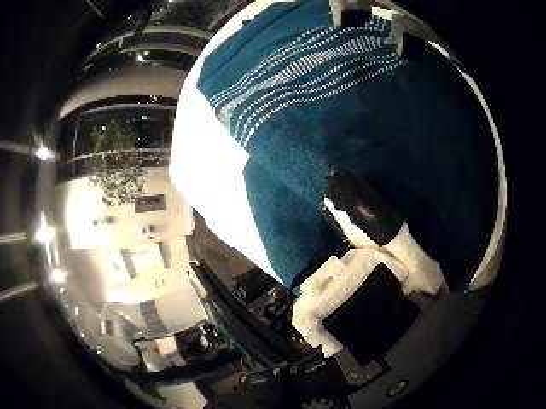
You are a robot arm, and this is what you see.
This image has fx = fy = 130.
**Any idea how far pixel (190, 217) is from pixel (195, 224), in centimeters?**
My estimate is 22.0 centimeters.

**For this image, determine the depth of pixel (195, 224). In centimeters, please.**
Roughly 286.0 centimeters.

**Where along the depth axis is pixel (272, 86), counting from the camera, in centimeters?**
Approximately 7.2 centimeters.

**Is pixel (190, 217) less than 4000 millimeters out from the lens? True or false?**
True

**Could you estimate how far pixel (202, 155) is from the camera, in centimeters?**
It's roughly 30.1 centimeters from the lens.

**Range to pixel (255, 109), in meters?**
Pixel (255, 109) sits about 0.079 meters away.

